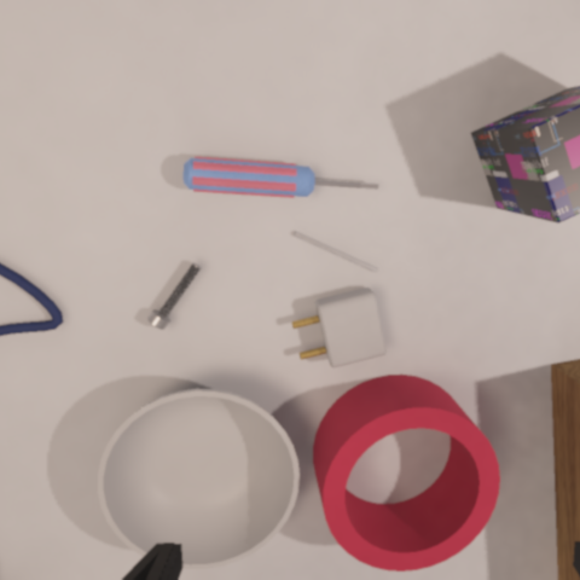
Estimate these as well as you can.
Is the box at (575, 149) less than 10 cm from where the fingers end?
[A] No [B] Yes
A
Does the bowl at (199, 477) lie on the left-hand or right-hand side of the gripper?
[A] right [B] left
B
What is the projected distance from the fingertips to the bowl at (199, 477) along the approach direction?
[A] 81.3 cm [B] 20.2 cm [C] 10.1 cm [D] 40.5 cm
B
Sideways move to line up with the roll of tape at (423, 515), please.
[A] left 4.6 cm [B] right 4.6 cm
B
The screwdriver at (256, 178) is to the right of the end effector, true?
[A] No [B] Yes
A
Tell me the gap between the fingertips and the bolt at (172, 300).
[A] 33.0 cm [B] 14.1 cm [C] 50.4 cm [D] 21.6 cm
D
